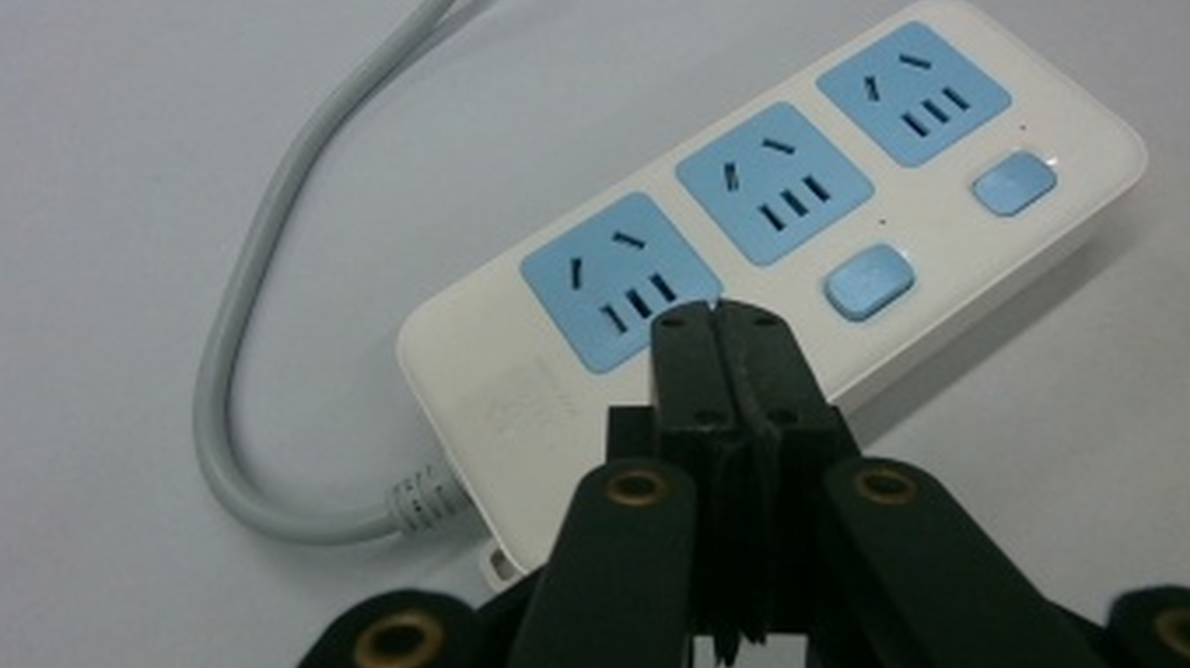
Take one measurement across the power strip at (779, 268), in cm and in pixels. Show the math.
Actual size ≈ 16.6 cm
Edges: (455, 468), (1075, 87)
Size in the image = √((1075 - 455)² + (468 - 87)²) = 728 px
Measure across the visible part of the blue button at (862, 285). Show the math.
Actual size ≈ 1.9 cm
Edges: (833, 305), (903, 259)
Size in the image = √((903 - 833)² + (305 - 259)²) = 84 px
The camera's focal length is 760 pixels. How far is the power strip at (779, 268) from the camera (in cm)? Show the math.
Distance from the camera = focal length × actual size / size in the image = 760 × 16.6 / 728 = 17.3 cm
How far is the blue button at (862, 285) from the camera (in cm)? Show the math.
Distance from the camera = focal length × actual size / size in the image = 760 × 1.9 / 84 = 17.2 cm
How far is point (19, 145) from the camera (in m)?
0.241
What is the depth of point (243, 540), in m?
0.180
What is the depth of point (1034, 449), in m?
0.174
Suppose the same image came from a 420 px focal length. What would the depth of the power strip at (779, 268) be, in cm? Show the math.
Distance from the camera = focal length × actual size / size in the image = 420 × 16.6 / 728 = 9.6 cm
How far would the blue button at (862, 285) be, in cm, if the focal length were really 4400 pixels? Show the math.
Distance from the camera = focal length × actual size / size in the image = 4400 × 1.9 / 84 = 99.5 cm
